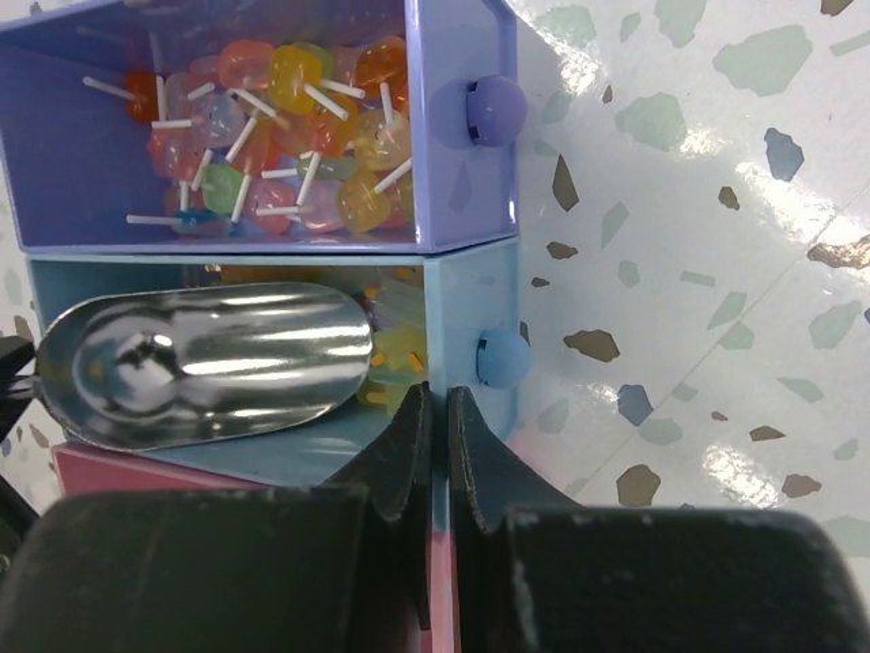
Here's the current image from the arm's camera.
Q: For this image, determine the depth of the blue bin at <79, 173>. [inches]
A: 8in
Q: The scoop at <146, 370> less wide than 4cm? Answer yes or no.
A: no
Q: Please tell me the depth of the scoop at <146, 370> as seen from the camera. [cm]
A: 19cm
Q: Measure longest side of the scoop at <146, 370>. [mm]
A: 125mm
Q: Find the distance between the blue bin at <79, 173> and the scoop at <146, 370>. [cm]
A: 9cm
